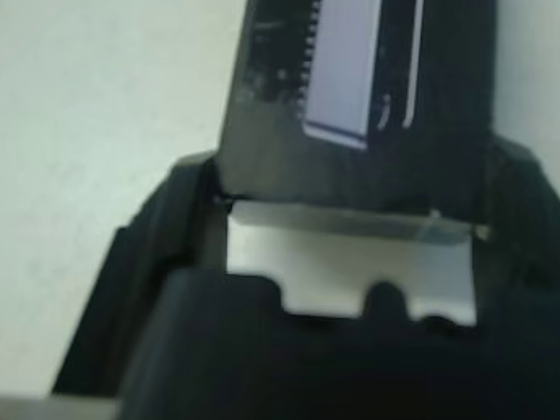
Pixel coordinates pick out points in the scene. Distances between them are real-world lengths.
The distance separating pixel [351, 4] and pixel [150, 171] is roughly 80 millimetres.
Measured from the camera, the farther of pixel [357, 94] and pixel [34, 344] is pixel [34, 344].
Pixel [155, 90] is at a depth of 157 millimetres.
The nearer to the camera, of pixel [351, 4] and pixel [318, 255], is pixel [351, 4].
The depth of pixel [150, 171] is 149 millimetres.
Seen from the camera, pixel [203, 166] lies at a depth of 98 millimetres.
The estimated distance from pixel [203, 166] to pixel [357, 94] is 34 millimetres.
